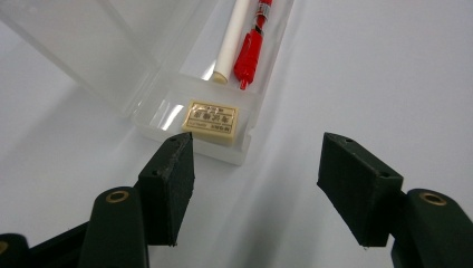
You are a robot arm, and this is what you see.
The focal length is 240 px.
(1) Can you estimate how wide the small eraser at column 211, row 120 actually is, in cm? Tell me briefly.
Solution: Maybe 3.3cm.
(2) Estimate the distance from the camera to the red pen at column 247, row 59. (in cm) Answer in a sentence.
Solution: That's 18.1cm.
